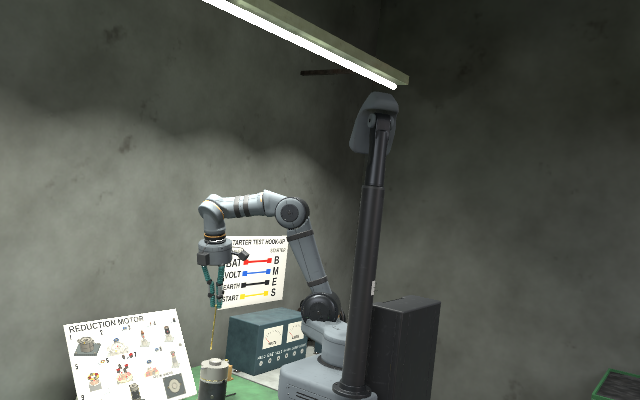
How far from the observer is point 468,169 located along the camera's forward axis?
2.734 meters

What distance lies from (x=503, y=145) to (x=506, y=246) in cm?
48.4

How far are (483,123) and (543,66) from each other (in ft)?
1.213

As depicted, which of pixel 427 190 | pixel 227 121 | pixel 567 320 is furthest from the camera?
pixel 427 190

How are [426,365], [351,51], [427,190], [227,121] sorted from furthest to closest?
[427,190] > [227,121] > [351,51] > [426,365]

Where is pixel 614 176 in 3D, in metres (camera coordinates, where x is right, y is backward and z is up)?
(1.268, -2.367, 0.101)

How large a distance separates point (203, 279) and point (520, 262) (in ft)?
4.776

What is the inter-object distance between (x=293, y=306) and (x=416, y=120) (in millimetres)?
1160

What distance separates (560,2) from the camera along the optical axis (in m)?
2.527

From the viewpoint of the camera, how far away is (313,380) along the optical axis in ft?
4.212

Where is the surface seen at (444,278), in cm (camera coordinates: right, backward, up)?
(62.9, -277.8, -39.7)

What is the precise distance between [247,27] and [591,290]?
184.4cm

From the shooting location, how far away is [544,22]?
2562 millimetres

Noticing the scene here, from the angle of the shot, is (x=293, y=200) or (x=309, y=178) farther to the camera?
(x=309, y=178)

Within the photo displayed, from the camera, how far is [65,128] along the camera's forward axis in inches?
64.30

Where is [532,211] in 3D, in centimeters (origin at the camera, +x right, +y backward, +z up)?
(98.7, -255.2, -5.3)

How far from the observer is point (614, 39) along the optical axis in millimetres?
2393

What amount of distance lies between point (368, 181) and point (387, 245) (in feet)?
5.877

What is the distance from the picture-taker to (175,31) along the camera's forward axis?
6.326 ft

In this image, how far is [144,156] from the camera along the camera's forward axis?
1.872 m

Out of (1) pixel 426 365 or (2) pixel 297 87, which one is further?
(2) pixel 297 87

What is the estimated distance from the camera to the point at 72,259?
169.2 centimetres

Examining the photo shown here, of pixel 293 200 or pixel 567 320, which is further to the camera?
pixel 567 320
